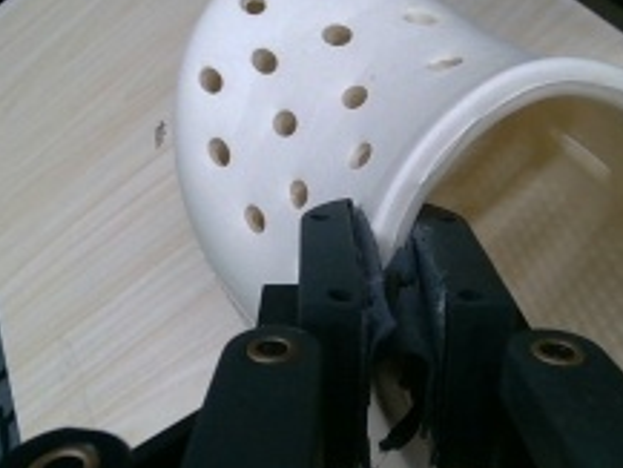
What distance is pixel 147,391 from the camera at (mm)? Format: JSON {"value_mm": 235}
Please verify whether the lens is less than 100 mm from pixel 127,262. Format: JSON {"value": false}
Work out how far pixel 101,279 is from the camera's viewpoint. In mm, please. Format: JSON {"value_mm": 269}
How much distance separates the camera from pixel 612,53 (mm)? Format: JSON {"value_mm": 209}
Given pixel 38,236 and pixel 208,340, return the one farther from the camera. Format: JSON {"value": "pixel 38,236"}
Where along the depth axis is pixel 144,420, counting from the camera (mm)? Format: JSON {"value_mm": 230}
